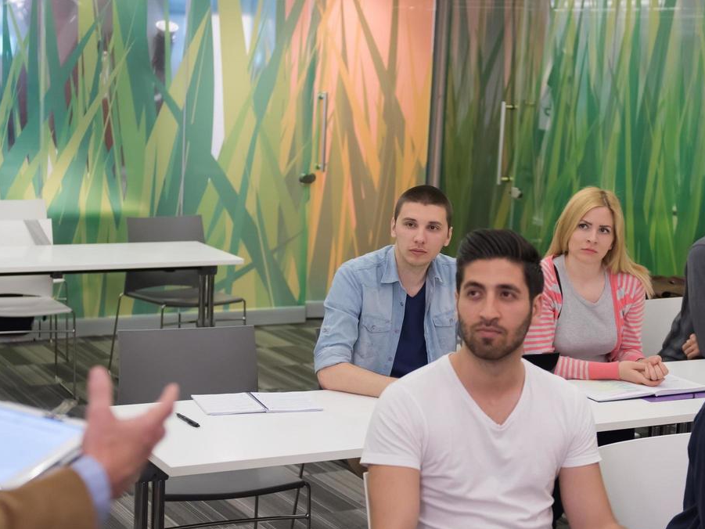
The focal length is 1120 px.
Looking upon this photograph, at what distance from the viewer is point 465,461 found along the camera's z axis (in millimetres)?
2384

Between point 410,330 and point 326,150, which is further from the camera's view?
point 326,150

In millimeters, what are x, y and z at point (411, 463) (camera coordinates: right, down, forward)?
(124, 417, 2352)

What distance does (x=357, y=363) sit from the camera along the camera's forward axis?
12.5 feet

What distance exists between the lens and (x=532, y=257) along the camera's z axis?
100 inches

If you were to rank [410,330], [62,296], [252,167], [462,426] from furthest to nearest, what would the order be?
[252,167], [62,296], [410,330], [462,426]

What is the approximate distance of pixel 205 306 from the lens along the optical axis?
247 inches

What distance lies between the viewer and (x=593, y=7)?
279 inches

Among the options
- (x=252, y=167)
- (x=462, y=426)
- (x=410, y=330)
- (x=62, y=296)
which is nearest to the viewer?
(x=462, y=426)

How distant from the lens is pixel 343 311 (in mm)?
3732

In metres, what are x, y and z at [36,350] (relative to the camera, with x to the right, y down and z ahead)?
(-2.07, 0.56, 7.36)

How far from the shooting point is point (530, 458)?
242cm

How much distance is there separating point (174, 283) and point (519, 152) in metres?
2.62

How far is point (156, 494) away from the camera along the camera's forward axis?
3053mm

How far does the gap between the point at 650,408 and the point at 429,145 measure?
5549 millimetres

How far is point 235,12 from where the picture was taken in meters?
7.93

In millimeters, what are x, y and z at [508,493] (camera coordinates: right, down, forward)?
(333, 490, 2406)

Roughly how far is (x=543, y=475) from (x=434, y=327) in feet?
4.65

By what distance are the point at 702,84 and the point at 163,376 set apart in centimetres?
385

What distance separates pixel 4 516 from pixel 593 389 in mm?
2934

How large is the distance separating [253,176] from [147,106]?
95cm

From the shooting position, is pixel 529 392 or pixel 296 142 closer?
pixel 529 392

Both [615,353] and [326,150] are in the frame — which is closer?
[615,353]
